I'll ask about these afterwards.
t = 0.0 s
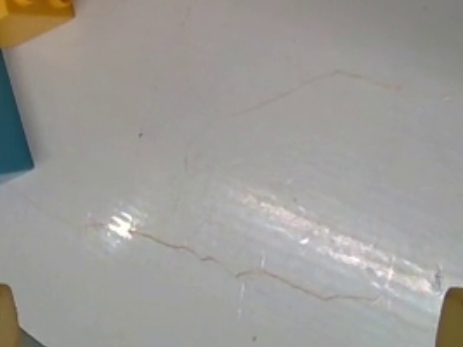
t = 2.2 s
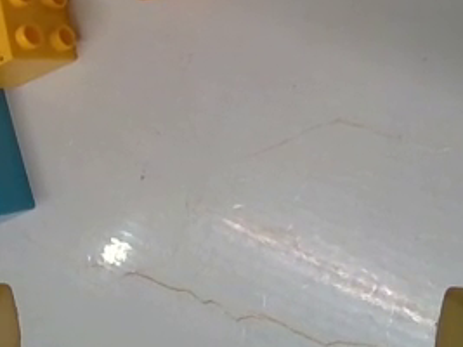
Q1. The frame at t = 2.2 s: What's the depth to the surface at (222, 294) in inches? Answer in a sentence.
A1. The surface at (222, 294) lies at roughly 9.2 in from the camera.

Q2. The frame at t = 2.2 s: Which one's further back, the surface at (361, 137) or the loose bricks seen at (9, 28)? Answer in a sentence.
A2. In terms of distance to the camera, between the surface at (361, 137) and the loose bricks seen at (9, 28) the larger belongs to the loose bricks seen at (9, 28).

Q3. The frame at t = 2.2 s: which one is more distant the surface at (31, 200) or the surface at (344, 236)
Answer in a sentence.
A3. As for the surface at (31, 200) and the surface at (344, 236), the farther away is the surface at (31, 200).

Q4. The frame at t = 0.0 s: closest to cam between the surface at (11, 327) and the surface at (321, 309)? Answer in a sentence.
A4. Comparing how far the surface at (11, 327) and the surface at (321, 309) are from the camera, the nearer is the surface at (11, 327).

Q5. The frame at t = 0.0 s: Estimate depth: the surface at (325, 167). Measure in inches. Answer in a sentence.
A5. The depth of the surface at (325, 167) is 8.0 in.

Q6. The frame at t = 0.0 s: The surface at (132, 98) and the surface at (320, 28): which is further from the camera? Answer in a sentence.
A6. Of the surface at (132, 98) and the surface at (320, 28), the one sitting further away is the surface at (132, 98).

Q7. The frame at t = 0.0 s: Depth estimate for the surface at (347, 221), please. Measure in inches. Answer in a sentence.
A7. The surface at (347, 221) appears at a camera distance of 8.0 in.

